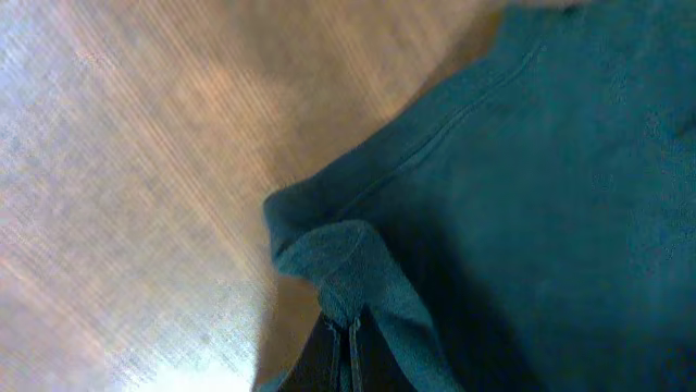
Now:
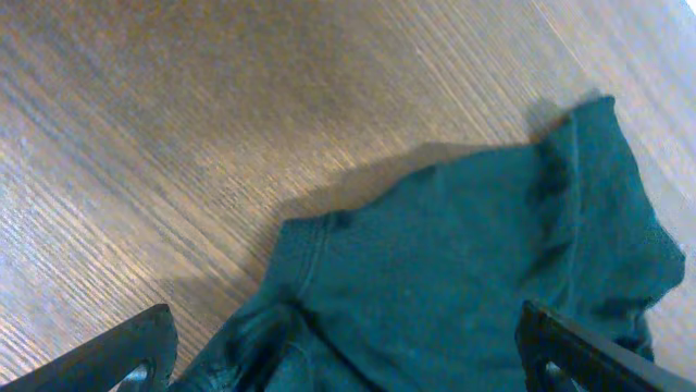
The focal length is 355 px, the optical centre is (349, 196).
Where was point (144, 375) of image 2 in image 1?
on the gripper
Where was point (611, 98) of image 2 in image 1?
out of view
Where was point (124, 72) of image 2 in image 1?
out of view
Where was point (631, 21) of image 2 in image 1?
out of view
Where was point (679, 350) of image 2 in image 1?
out of view
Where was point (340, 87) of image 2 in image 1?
out of view
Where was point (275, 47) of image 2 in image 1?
out of view
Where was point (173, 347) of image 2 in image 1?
on the gripper
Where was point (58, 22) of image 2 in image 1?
out of view
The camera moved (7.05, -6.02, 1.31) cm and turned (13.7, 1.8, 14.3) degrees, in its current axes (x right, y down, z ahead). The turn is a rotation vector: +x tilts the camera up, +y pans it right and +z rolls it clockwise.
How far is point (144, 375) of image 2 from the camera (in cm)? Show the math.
Same point in image 1: it moves with the camera, so can't triangulate
Estimated depth ≈ 8.2 cm
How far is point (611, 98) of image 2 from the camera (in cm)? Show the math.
Same point in image 1: out of view, so can't triangulate
Estimated depth ≈ 25.2 cm
